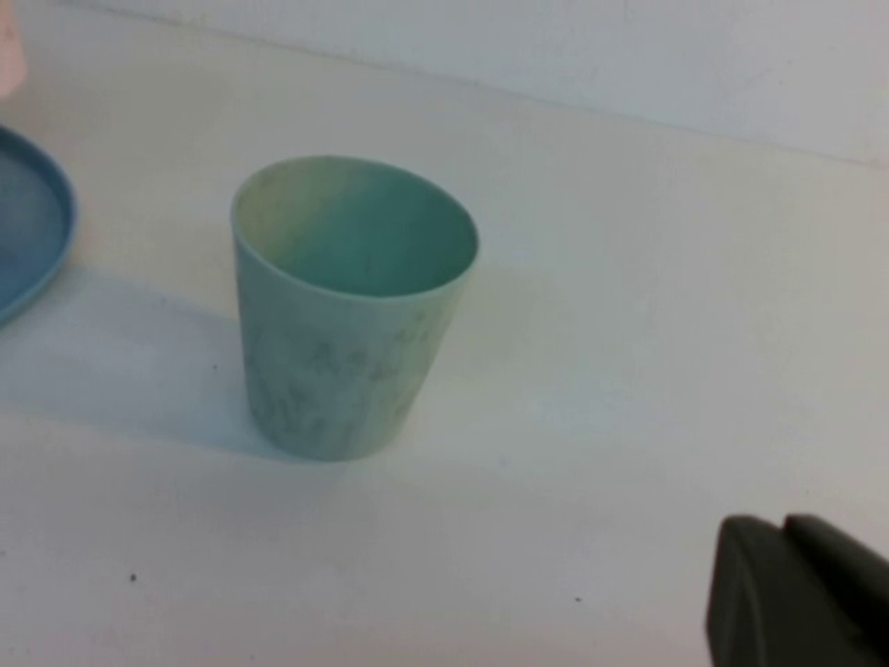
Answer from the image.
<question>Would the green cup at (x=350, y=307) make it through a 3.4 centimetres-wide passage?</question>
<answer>no</answer>
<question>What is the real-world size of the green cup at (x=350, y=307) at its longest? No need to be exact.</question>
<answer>11 centimetres</answer>
